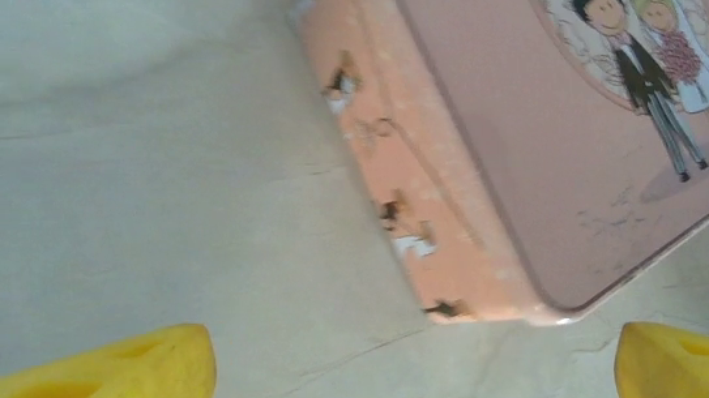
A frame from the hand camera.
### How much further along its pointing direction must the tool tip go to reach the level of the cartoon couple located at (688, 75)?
Around 0.156 m to go.

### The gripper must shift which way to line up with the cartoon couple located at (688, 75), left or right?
Right for the cartoon couple located at (688, 75).

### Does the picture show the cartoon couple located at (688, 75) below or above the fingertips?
The cartoon couple located at (688, 75) appears above the fingertips in the picture.

